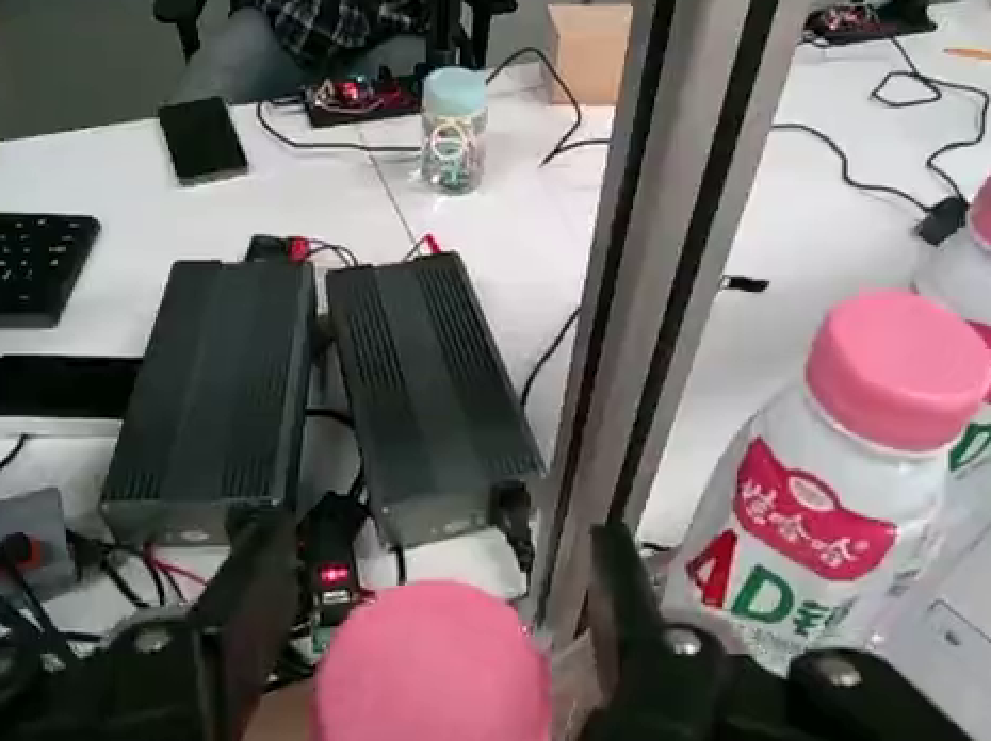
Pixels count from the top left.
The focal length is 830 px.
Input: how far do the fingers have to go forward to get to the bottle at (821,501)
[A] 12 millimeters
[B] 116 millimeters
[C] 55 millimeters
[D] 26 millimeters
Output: [C]
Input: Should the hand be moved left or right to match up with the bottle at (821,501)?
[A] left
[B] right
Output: [B]
